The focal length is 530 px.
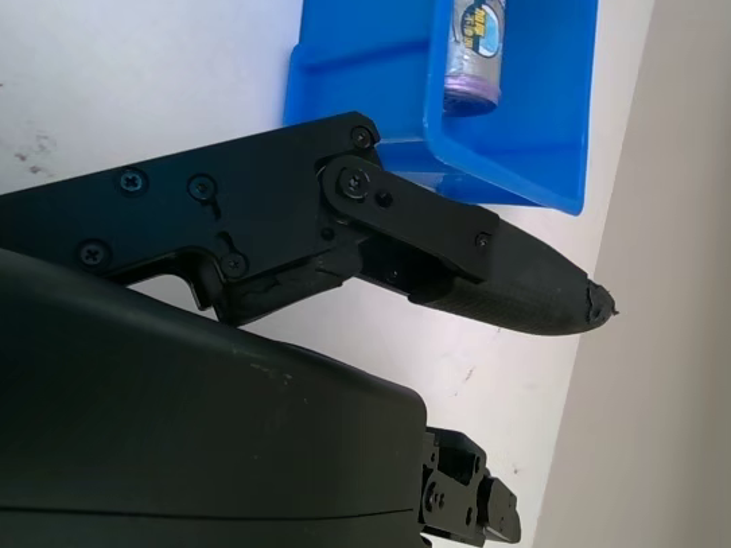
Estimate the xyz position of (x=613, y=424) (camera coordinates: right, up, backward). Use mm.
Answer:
(245, -149, -514)

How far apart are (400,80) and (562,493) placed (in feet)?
1.577

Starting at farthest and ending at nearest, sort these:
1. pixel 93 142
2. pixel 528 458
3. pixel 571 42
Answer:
pixel 528 458, pixel 571 42, pixel 93 142

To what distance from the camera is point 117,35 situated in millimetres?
160

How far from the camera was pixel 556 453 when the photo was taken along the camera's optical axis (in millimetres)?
527

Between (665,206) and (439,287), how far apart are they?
0.551 meters

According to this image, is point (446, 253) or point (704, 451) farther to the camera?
point (704, 451)

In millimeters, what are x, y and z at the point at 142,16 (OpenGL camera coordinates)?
(-70, 80, -165)

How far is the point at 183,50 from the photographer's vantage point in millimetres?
177

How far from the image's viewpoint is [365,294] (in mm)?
267

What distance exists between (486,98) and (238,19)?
10.1 centimetres

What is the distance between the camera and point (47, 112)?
149mm

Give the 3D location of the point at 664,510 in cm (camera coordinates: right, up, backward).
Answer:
(27.8, -22.0, -48.1)

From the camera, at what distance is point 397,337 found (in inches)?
11.45

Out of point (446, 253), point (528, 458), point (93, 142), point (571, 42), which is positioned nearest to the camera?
point (446, 253)

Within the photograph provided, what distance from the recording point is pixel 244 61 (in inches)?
7.67

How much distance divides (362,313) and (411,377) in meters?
0.061

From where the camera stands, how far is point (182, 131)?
0.588 feet

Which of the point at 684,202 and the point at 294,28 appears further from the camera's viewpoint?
the point at 684,202

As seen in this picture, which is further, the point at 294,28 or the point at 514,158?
the point at 514,158

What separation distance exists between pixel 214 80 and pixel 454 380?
235 millimetres

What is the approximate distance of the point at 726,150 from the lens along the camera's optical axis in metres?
0.532

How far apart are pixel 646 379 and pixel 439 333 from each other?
1.013 ft
